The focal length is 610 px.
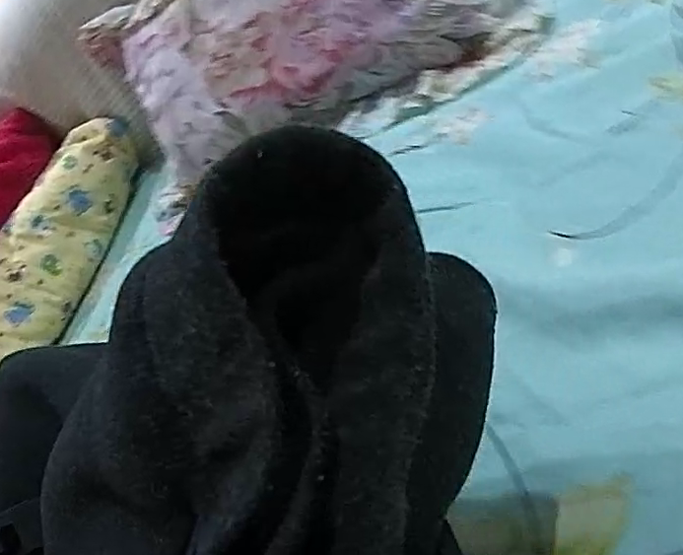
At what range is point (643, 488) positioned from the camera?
0.152 m

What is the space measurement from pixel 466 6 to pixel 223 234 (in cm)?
40.2

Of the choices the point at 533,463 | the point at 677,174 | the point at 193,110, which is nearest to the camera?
the point at 533,463

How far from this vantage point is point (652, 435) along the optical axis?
0.161m

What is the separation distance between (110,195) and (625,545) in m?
0.750

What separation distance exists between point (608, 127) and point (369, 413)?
255mm

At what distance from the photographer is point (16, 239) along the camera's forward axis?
693 mm

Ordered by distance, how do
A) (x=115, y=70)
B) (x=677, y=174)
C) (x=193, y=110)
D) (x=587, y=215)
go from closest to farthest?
(x=677, y=174), (x=587, y=215), (x=193, y=110), (x=115, y=70)

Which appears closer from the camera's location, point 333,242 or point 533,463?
point 333,242

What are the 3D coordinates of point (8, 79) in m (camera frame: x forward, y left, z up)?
(0.746, 0.467, 0.303)

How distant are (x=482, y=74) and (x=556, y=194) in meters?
0.173

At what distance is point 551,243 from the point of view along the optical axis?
26.4 cm

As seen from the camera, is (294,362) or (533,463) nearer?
(294,362)

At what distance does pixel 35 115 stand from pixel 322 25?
0.533 m

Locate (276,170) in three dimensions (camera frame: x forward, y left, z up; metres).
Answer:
(0.110, 0.012, 0.020)

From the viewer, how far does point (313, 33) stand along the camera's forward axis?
18.97 inches

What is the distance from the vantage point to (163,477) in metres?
0.111

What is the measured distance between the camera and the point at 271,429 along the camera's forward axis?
0.097 meters

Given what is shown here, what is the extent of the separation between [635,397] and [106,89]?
2.432 ft

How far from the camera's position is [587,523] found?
0.156 meters

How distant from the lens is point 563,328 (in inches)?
8.53

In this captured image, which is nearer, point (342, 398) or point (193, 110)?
point (342, 398)

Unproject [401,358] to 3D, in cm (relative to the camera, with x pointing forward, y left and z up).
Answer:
(9.5, -1.0, -1.3)
